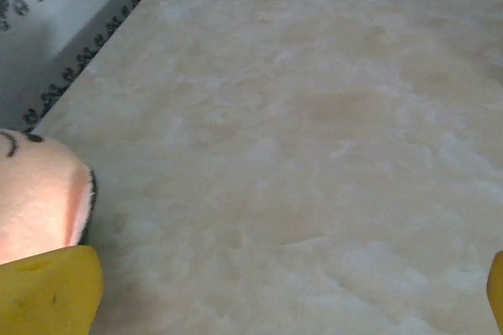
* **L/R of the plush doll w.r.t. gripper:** Left
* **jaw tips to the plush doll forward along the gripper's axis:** 2.4 inches
